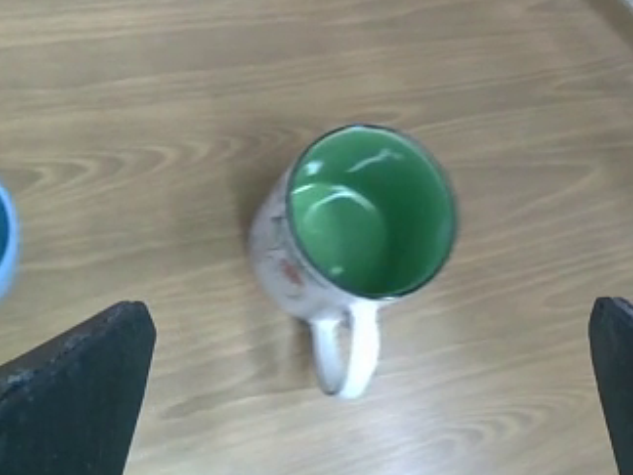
the spot at pixel (36, 12) camera range: 20 inches.
sensor-to-spot at pixel (139, 171) distance: 20 inches.
the spot at pixel (340, 456) depth from viewpoint: 20 inches.
range to the spot at pixel (475, 382): 21 inches.
the spot at pixel (399, 188) / the spot at pixel (340, 456) distance: 7 inches.
